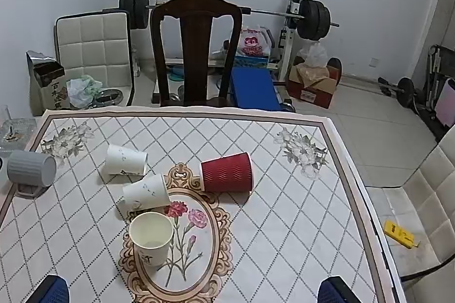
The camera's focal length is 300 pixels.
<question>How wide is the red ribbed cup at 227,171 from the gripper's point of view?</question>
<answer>103 millimeters, roughly.</answer>
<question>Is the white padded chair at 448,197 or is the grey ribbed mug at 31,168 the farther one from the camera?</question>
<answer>That's the white padded chair.</answer>
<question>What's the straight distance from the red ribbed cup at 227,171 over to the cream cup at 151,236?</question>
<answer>Just about 216 millimeters.</answer>
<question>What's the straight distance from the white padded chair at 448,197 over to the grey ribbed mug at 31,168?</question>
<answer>Roughly 1360 millimeters in a straight line.</answer>
